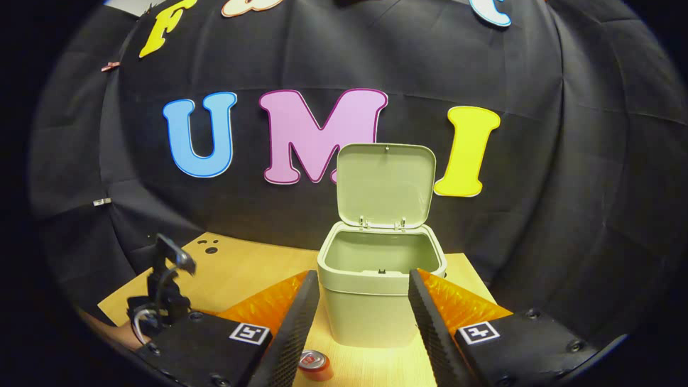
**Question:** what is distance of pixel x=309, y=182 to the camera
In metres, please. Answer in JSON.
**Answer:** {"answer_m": 0.64}

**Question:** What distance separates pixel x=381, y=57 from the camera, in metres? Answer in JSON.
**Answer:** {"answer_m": 0.47}

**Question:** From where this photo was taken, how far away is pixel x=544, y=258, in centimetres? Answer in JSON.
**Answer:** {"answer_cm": 49}

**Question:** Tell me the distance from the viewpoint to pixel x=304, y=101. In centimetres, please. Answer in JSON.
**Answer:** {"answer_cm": 54}

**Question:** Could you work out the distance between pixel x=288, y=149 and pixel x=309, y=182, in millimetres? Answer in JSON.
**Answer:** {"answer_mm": 119}

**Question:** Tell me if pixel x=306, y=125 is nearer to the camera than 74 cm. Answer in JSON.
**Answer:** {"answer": true}

